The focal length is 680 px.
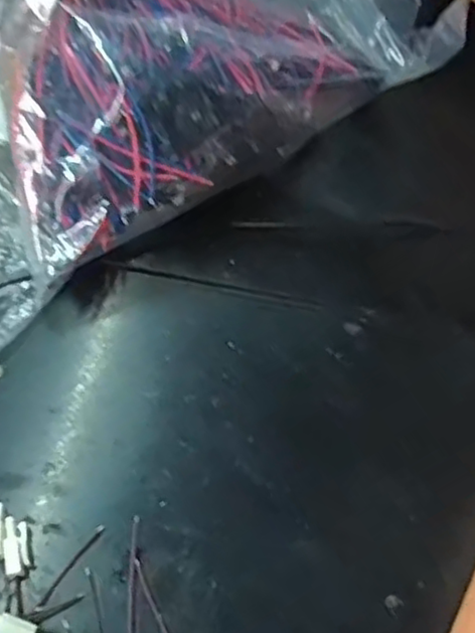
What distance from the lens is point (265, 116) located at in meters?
0.38

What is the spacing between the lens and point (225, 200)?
0.42 metres

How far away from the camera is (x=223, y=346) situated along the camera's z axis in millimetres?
362

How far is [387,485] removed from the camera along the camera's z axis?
0.33 m

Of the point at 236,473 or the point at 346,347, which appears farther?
the point at 346,347

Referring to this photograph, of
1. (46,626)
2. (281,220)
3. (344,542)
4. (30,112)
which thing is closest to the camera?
(46,626)

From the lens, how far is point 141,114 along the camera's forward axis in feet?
1.17

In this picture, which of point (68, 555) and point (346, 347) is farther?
point (346, 347)

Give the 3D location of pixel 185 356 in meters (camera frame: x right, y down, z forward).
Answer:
(-0.028, 0.021, 0.358)

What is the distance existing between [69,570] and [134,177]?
19.7cm

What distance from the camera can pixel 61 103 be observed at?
0.35 m

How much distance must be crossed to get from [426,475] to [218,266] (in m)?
0.15

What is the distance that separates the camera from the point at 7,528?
0.30 meters

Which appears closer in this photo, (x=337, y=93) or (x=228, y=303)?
(x=228, y=303)

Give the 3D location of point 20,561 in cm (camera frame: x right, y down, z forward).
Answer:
(-9.6, 10.8, 29.3)

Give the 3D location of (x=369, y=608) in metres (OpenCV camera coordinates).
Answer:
(0.056, 0.126, 0.304)

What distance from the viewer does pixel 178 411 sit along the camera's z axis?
0.34 metres

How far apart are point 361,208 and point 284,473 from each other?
169 millimetres

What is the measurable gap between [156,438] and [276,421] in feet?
0.20

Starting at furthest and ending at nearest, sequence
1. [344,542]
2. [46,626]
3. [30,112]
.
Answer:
[30,112]
[344,542]
[46,626]

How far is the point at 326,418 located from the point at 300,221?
0.12m

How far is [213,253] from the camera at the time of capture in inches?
15.39

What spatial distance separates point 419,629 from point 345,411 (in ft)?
0.33
